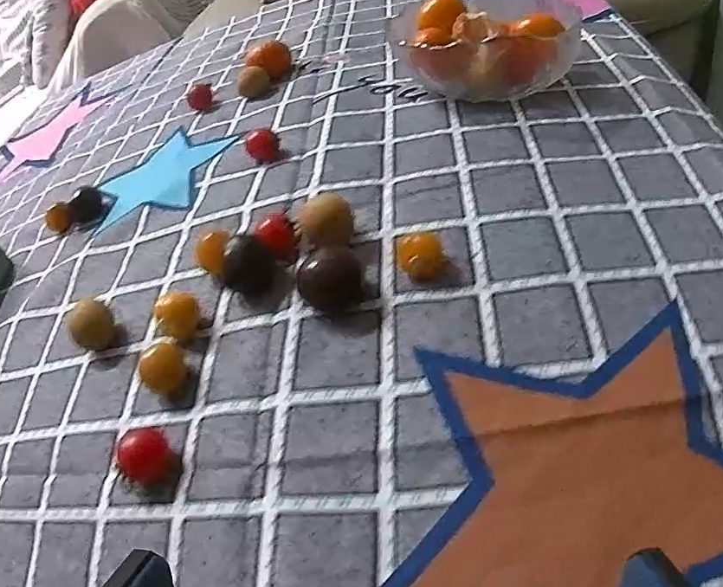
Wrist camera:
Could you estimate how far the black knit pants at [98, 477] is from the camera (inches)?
No black knit pants in view, so I can't say.

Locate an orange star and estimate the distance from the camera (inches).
[590, 469], 6in

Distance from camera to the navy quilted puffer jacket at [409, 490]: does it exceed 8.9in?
I can't spot any navy quilted puffer jacket.

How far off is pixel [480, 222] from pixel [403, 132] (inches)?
about 4in

